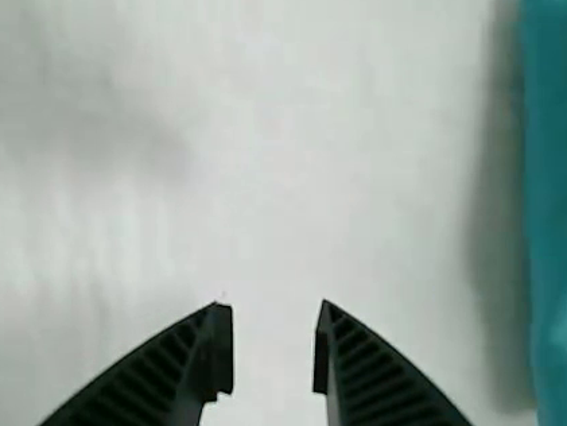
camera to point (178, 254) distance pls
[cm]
16.8 centimetres
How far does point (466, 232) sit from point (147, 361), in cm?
10.0 centimetres
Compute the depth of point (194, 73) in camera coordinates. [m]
0.150 metres
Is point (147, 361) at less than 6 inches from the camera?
yes
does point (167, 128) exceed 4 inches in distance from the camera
yes
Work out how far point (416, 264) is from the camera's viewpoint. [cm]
17.3 centimetres
